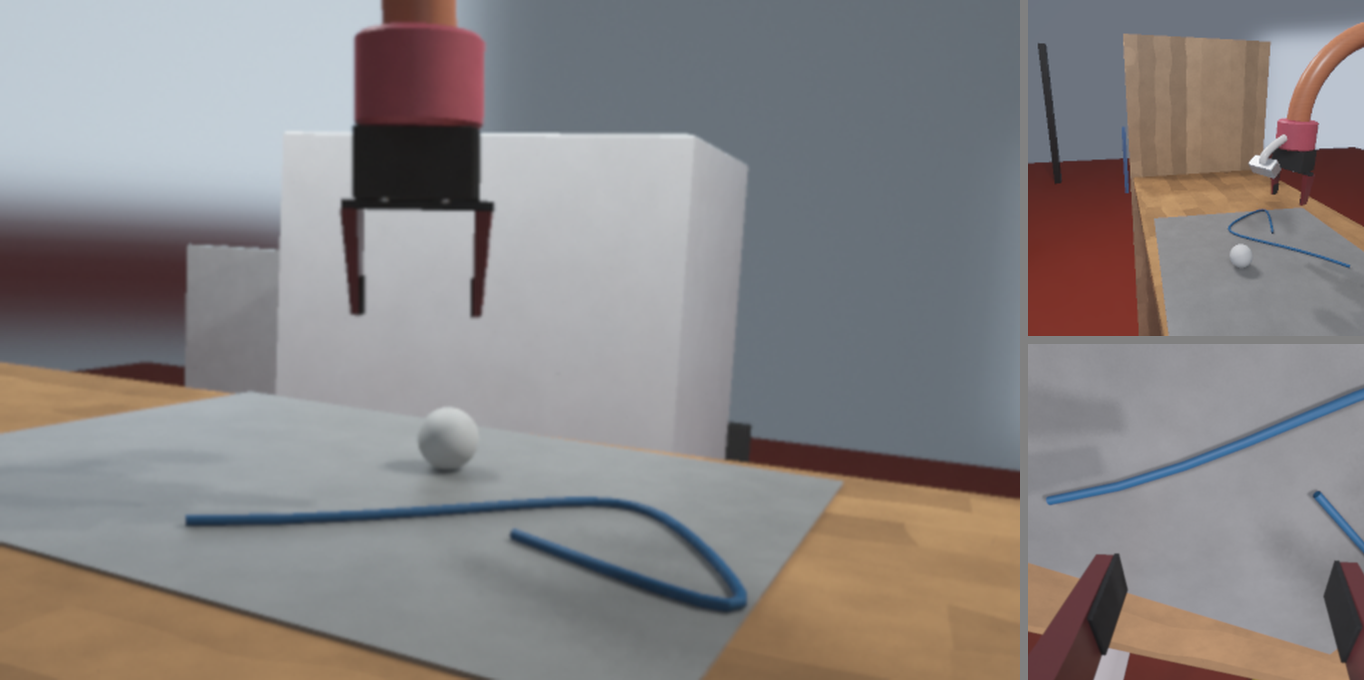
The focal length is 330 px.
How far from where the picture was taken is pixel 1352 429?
185 mm

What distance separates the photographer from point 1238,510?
0.736ft

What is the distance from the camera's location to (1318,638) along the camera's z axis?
30.8cm

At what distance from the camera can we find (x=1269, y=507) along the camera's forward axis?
0.725ft

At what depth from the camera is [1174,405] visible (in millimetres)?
186

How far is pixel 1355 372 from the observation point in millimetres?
167

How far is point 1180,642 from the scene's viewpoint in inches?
12.85
